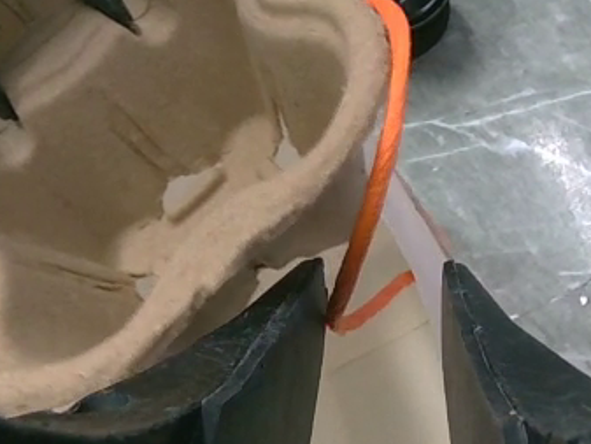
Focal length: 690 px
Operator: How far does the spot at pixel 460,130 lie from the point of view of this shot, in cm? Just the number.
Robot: 50.0
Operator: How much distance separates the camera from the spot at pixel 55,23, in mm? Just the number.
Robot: 190
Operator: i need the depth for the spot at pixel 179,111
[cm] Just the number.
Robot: 18.8
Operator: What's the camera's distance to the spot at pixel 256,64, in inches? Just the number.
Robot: 6.6
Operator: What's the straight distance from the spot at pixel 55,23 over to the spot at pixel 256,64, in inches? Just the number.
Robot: 2.3
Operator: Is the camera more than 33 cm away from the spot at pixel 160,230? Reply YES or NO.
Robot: NO
